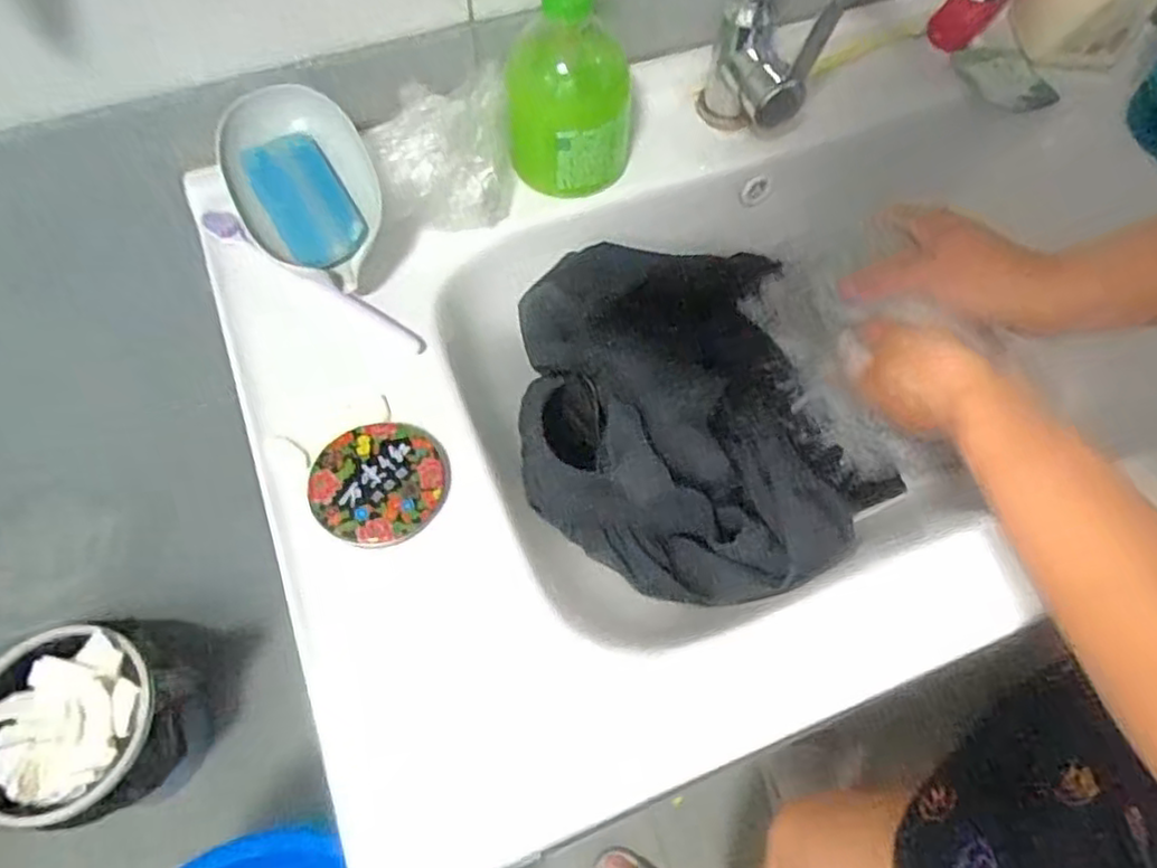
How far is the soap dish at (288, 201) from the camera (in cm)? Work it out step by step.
Endpoints: (260, 88), (353, 292)
Physical size ≈ 13.6 cm
Size in pixels = √((353 - 260)² + (292 - 88)²) = 224 px
Focal length ≈ 760 px
Distance = focal length · physical size / size in pixels = 760 · 13.6 / 224 = 46.1 cm
